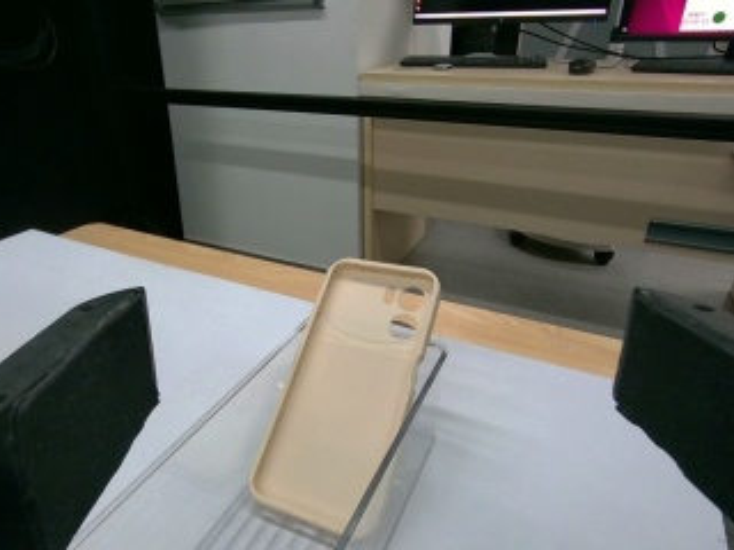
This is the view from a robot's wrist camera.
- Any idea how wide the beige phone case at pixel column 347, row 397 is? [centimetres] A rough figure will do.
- Something like 8 cm.
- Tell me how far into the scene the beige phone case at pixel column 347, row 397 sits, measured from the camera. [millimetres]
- Its depth is about 307 mm.
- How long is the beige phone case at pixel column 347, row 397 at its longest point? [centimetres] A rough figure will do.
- Probably 17 cm.
